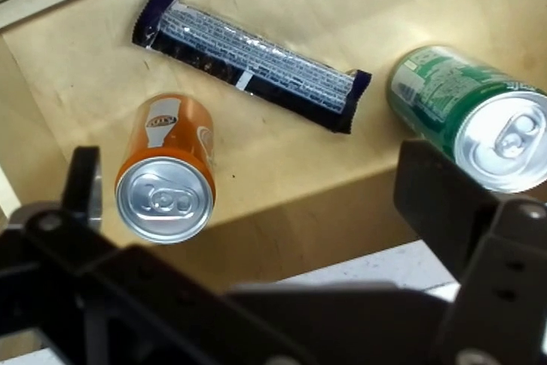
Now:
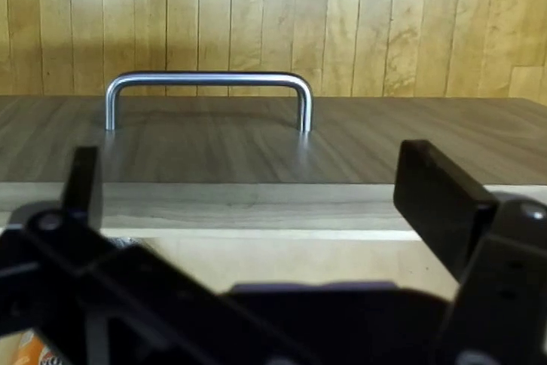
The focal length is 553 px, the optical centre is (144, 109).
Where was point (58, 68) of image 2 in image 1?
out of view
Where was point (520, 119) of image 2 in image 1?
out of view
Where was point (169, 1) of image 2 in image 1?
out of view
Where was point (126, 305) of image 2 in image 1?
on the gripper
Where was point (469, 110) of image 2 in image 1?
out of view
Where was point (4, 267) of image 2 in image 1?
on the gripper
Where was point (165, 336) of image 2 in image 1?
on the gripper
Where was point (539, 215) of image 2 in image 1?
on the gripper
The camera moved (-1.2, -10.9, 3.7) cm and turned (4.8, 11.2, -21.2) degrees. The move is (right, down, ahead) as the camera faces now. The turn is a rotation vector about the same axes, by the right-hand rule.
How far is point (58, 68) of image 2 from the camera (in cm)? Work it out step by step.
Same point in image 1: out of view, so can't triangulate
Estimated depth ≈ 103.8 cm
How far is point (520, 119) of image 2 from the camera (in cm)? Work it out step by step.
Same point in image 1: out of view, so can't triangulate
Estimated depth ≈ 31.2 cm
